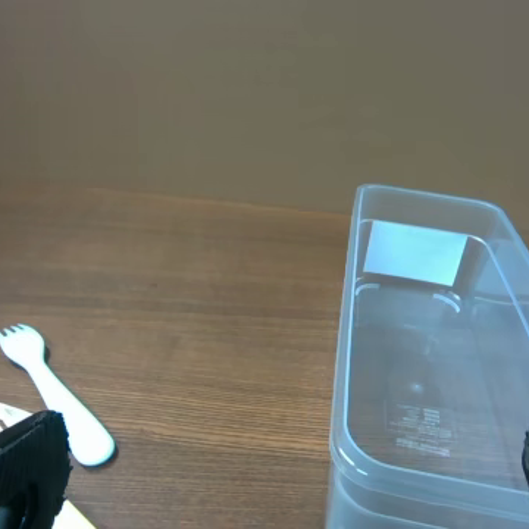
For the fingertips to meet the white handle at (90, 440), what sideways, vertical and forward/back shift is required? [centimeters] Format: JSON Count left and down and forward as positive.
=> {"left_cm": 12.4, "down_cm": 14.5, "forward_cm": 13.6}
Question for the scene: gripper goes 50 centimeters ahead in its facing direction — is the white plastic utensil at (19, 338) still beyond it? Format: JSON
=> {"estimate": false}
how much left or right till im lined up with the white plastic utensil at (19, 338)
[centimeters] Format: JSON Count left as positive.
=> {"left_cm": 20.7}
